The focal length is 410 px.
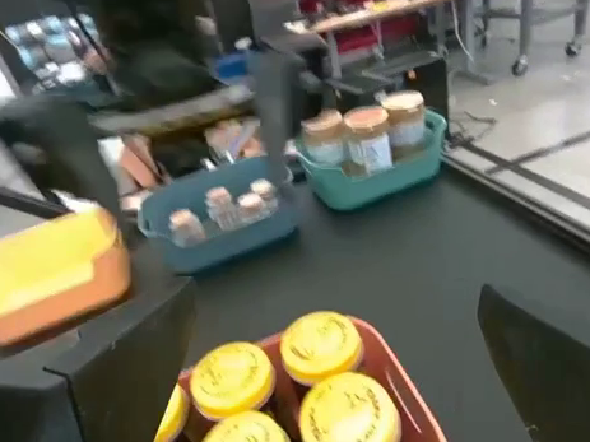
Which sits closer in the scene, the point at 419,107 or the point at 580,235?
the point at 580,235

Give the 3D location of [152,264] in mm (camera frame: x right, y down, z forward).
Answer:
(-201, 61, 584)

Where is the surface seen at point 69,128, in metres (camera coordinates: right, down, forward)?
(-0.112, -0.046, 0.205)

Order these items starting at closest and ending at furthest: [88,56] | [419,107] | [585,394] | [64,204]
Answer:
[585,394] → [419,107] → [64,204] → [88,56]

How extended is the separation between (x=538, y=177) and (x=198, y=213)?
6.647ft

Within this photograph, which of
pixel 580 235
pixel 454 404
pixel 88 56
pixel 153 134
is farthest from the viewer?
pixel 88 56

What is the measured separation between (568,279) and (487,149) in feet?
7.623

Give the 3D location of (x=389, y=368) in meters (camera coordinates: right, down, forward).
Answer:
(0.063, 0.099, 0.274)

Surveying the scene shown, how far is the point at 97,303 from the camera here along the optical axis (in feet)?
1.704

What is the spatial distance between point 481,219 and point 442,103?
2420mm

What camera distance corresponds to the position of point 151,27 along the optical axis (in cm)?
22.4

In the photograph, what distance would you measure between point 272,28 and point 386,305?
11.649 ft

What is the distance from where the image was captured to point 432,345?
0.362 m

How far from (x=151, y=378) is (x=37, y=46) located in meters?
2.782

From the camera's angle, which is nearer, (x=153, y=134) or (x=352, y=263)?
(x=153, y=134)

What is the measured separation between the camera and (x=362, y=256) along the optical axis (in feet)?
1.613

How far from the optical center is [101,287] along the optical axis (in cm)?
50.9

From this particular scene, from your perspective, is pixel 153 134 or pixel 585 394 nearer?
pixel 585 394

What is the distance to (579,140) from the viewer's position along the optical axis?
2290 mm

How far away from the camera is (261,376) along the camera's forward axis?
24.0cm

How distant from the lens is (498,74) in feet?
11.572

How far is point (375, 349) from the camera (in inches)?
11.34

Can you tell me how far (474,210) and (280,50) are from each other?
0.380m
